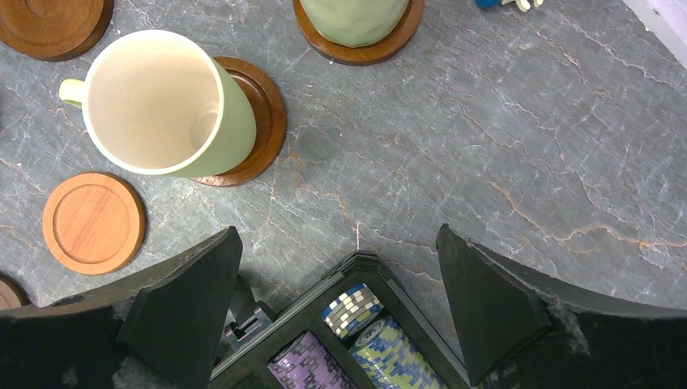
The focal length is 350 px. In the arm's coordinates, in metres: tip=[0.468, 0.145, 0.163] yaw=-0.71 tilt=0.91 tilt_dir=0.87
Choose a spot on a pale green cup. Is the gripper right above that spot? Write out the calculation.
Pale green cup: at (163, 103)
Spot straight below the gripper: (342, 219)
Error right in the image ≈ -0.128 m
Error up in the image ≈ 0.086 m
Image right, in the arm's axes = (cos(yaw), sin(yaw)) = (cos(-0.71), sin(-0.71)) = (0.758, -0.652)
Image up, in the arm's axes = (-sin(yaw), cos(yaw)) = (0.652, 0.758)
Move = error right · image right + error up · image up = -0.128 · (0.758, -0.652) + 0.086 · (0.652, 0.758) = (-0.041, 0.149) m
New position = tip + move = (0.468, 0.145) + (-0.041, 0.149) = (0.427, 0.294) m
Distance to move = √((-0.041)² + 0.149²) = 0.155 m
Lined up (within 0.02 m)? 0.155 ≥ 0.02, so no
